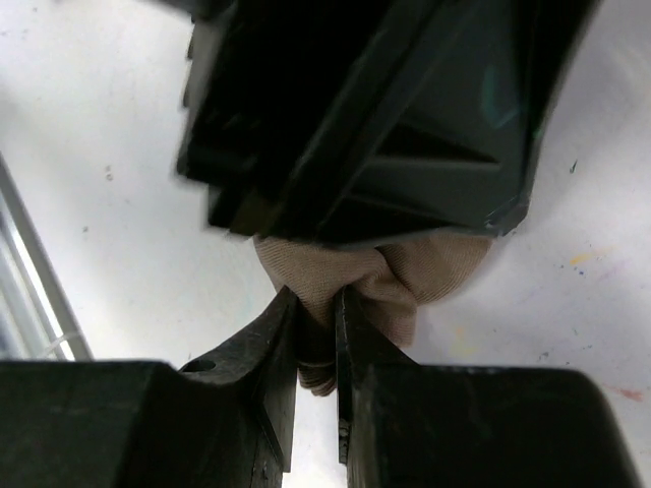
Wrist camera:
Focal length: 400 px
how about the point at (346, 241), is it farther than 4 centimetres from the camera
Return a boolean. -> true
Work out how far the point at (635, 412) is from the camera's viewpoint. No need to be exact. Write numbers in words. -> thirteen centimetres
Can you tell if the point at (485, 316) is more than 7.9 centimetres away from the camera? Return a boolean. -> true
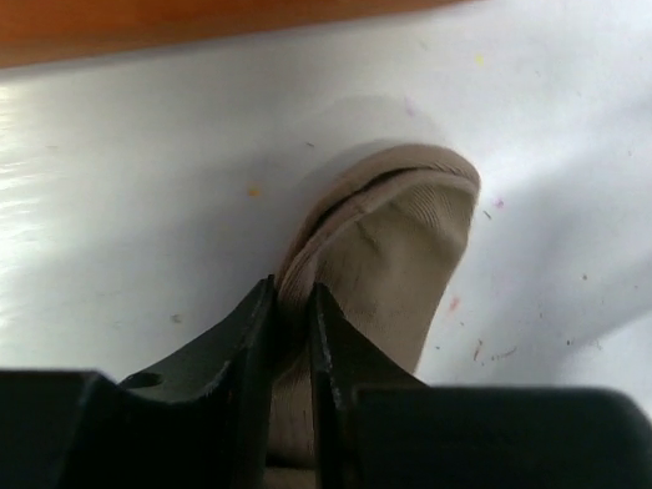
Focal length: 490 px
how about the point at (521, 288), is it farther than 8.6 centimetres from the camera
Return a boolean. -> true
Work out how far the point at (215, 183) is from the camera's viewpoint. No need to be exact. Write numbers in words. -> fourteen centimetres
Can you tell if the point at (241, 161) is more than 30 centimetres away from the camera? Return a boolean. -> false
